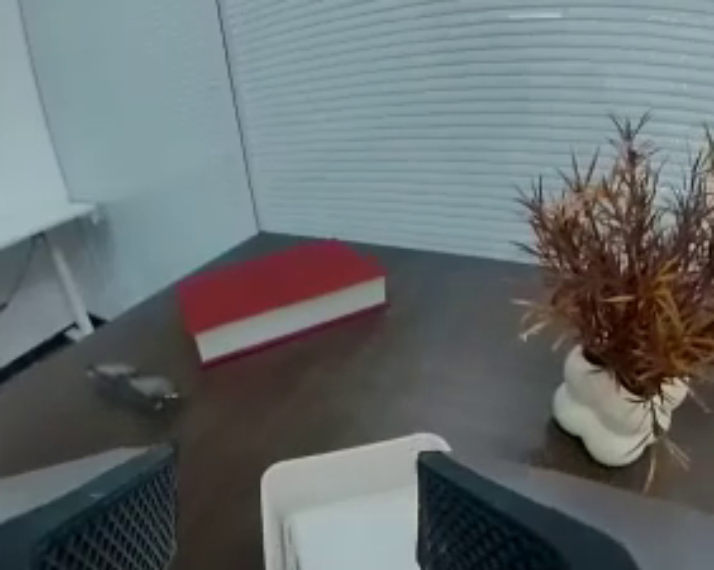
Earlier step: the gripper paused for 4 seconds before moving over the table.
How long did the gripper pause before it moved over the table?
4 seconds

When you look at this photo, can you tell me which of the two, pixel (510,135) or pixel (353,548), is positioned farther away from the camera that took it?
pixel (510,135)

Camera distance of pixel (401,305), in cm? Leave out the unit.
54.0

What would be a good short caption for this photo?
Gripper above a cluttered dark tabletop

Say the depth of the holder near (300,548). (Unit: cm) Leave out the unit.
24.4

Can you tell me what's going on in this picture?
A gripper's two dark textured fingers reach over a dark tabletop holding a thick red book, a white container, a small dark greyish object and a bushy reddish-brown plant in a white vase, with a ridged pale panel behind.

